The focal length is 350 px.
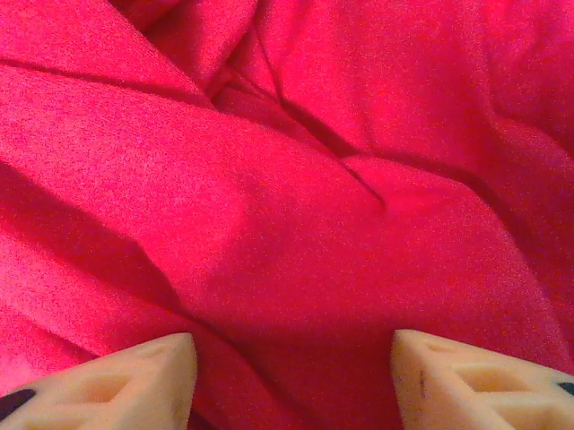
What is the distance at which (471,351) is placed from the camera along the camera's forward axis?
0.249ft

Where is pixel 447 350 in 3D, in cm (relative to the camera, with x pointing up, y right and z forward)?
(-3.0, 3.5, 7.7)

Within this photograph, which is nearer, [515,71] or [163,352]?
[163,352]

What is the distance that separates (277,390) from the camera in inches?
3.91

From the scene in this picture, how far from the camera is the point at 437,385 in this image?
0.067 meters

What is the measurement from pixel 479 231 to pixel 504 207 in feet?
0.095

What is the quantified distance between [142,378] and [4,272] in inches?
1.81

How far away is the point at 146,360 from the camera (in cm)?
7.5

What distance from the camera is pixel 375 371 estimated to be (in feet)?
0.338

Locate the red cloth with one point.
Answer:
[296,225]

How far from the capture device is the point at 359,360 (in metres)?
0.102

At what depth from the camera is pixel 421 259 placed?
0.108m

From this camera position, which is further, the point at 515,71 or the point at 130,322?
the point at 515,71

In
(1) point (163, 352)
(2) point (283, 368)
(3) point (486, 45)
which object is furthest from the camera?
(3) point (486, 45)

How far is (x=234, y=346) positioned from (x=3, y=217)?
66 millimetres

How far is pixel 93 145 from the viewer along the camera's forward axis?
0.302 ft

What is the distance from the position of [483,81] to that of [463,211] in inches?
2.23

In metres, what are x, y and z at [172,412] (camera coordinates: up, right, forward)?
(-0.044, -0.026, 0.078)
